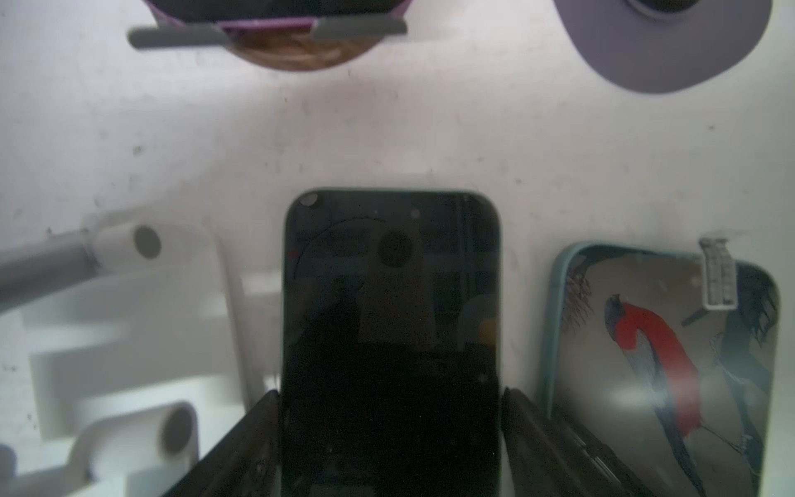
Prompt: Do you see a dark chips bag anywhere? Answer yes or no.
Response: No.

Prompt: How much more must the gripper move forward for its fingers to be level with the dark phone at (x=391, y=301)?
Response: Approx. 0.3 in.

